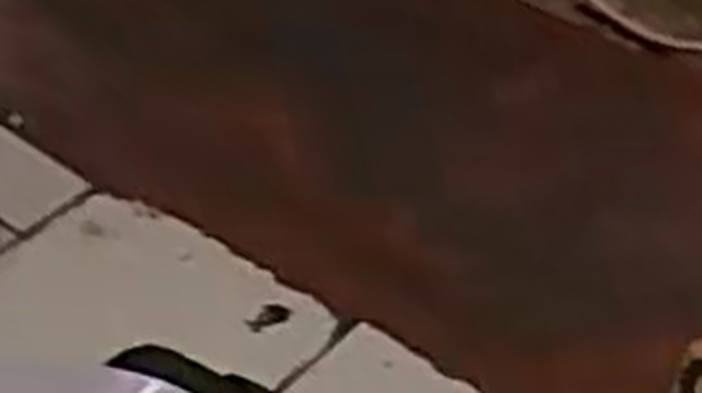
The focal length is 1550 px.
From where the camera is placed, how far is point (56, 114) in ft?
5.689

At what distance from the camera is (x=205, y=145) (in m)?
1.622

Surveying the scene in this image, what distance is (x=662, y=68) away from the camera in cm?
163.6

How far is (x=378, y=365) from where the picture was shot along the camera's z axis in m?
1.257

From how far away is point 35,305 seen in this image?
1.310 meters

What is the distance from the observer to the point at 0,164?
1487 millimetres

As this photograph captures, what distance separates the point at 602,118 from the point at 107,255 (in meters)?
0.511

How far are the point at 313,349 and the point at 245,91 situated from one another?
40.7cm

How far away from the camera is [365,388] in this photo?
1243 mm

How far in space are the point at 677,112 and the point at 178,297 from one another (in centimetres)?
55.3

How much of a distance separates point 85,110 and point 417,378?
62.3cm

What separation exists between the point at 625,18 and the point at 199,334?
0.647 metres

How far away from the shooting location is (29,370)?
122.6cm

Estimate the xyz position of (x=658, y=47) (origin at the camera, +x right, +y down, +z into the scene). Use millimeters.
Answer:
(334, -162, 1675)

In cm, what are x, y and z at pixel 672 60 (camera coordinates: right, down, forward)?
(34.2, -14.5, 164.0)

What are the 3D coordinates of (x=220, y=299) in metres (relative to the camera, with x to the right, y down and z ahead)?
(-0.112, 0.089, 1.333)

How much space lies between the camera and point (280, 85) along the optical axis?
1.575m
